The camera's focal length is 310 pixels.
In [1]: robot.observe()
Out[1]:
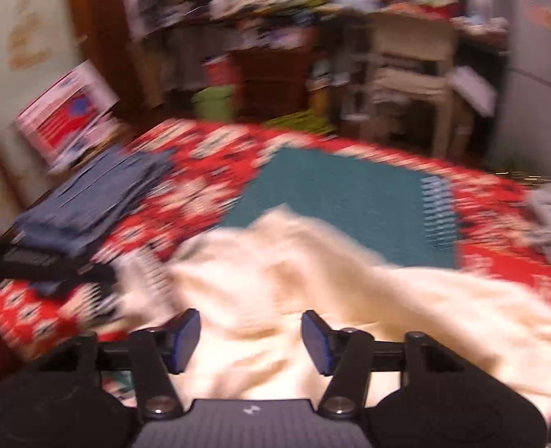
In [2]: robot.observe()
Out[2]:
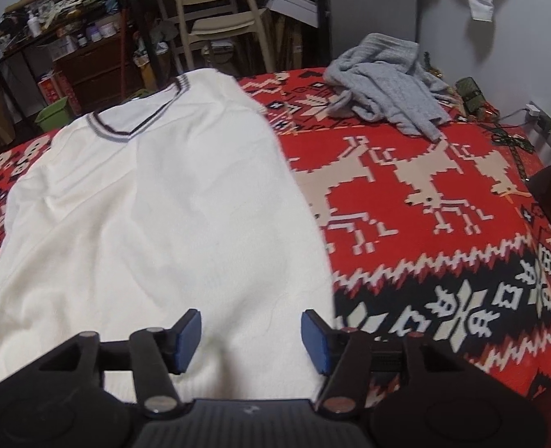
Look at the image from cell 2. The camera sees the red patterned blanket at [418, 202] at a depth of 27 cm.
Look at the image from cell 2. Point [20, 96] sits 168 cm from the camera.
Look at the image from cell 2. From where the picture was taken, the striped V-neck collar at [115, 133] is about 41 cm away.
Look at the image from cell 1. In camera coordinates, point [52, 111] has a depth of 115 cm.
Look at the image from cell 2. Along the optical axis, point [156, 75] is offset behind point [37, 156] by 102 cm.
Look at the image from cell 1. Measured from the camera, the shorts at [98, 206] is 38 cm away.
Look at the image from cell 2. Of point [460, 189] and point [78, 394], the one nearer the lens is point [78, 394].
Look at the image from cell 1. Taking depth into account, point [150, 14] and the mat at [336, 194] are 237 cm apart.
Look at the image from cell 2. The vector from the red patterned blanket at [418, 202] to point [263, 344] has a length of 19 cm.
